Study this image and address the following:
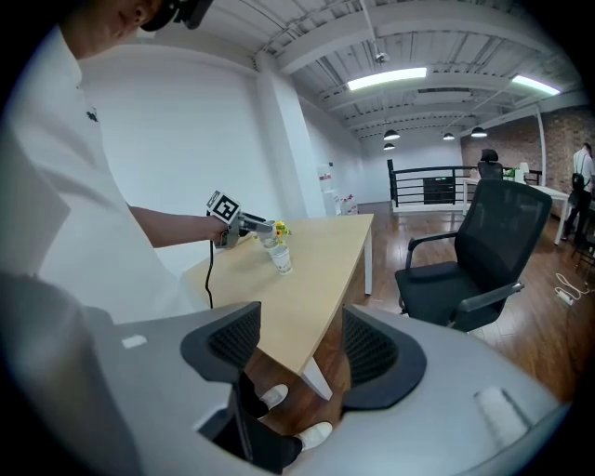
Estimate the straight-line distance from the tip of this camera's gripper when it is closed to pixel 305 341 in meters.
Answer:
0.245

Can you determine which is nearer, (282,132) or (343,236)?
(343,236)

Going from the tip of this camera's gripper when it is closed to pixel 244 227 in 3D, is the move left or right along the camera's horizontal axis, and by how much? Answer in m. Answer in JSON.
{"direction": "left", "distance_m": 0.154}

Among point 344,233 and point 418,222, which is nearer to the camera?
point 344,233

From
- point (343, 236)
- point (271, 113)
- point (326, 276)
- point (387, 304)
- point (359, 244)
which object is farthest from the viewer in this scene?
point (271, 113)

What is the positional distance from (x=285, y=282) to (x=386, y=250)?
1.751m

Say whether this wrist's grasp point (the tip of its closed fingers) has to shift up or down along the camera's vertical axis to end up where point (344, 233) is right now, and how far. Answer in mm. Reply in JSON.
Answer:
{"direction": "up", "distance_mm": 67}

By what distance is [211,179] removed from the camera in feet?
3.227

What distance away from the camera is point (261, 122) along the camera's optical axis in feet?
4.382

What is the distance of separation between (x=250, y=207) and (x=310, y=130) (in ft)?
6.864

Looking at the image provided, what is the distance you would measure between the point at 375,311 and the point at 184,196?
3.925 feet

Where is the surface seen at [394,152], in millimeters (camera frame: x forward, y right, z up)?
(4221, 3605, 3182)

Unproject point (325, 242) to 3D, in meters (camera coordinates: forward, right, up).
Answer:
(0.719, 0.140, -0.030)

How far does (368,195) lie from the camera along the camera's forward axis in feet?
17.276

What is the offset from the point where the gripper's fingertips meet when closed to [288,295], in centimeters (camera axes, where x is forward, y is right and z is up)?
(31.9, -2.6, -13.4)

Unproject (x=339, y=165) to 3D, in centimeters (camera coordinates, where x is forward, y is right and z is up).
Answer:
(328.1, 103.9, 179.2)

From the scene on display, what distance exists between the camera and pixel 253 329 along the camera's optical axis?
8.4cm

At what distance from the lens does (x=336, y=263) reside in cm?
52.3

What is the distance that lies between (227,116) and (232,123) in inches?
3.34

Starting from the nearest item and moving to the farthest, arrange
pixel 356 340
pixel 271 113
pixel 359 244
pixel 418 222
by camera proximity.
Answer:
1. pixel 356 340
2. pixel 359 244
3. pixel 271 113
4. pixel 418 222

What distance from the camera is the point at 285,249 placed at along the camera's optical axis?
0.517 meters

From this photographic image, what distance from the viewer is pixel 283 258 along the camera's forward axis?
0.512 metres

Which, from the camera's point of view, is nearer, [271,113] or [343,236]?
[343,236]

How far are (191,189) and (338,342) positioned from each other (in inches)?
61.74

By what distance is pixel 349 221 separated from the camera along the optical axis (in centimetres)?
91.5

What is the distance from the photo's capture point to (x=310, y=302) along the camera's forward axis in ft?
1.239

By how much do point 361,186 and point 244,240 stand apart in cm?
488.9
